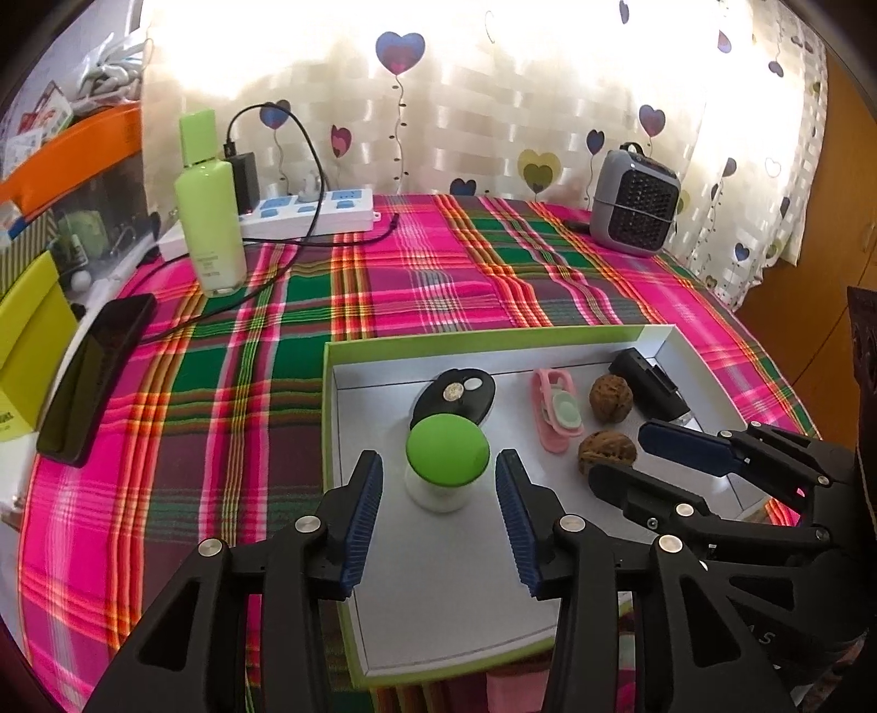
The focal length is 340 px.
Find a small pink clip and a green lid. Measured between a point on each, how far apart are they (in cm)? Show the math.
Small pink clip: pixel (555, 436), depth ≈ 16.8 cm
Green lid: pixel (445, 449), depth ≈ 12.9 cm
Difference across the image ≈ 5.9 cm
Depth difference = 16.8 − 12.9 = 3.9 cm
Total distance = √(difference across the image² + depth difference²) = √(5.9² + 3.9²) = 7.1 cm
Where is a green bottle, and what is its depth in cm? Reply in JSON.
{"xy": [205, 184], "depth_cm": 16.7}
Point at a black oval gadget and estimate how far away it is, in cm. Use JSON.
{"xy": [464, 392], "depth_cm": 16.2}
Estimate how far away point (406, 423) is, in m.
0.171
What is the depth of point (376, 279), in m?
0.254
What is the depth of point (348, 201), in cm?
30.9
